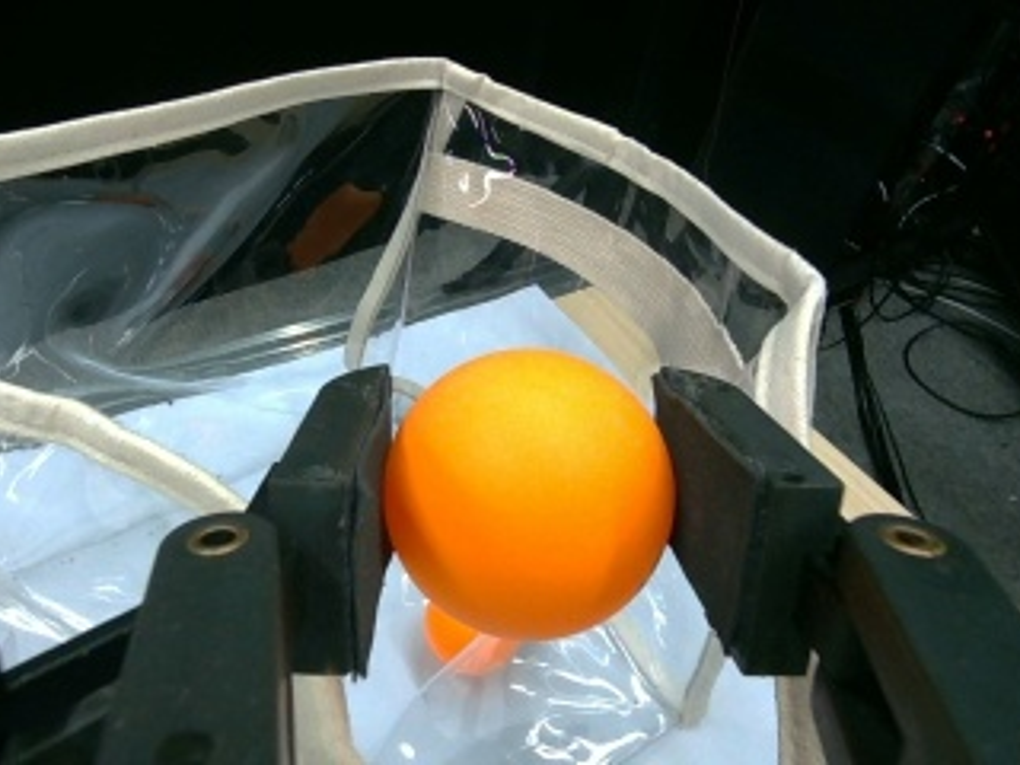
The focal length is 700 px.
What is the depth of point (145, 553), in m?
0.315
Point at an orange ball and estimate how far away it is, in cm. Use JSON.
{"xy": [527, 470], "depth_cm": 8.6}
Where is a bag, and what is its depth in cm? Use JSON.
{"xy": [94, 288], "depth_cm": 22.7}
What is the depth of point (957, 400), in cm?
136.7
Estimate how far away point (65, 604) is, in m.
0.294
